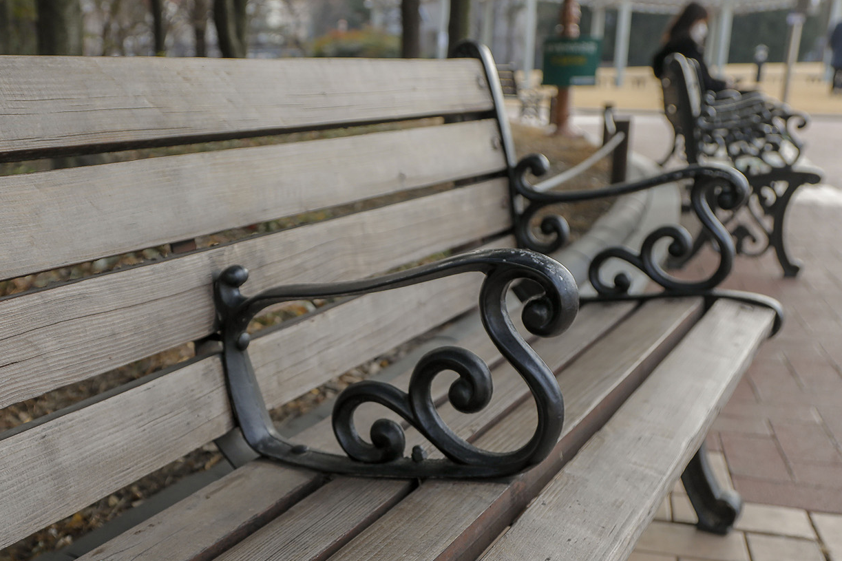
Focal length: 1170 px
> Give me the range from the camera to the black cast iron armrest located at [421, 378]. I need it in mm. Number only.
1004
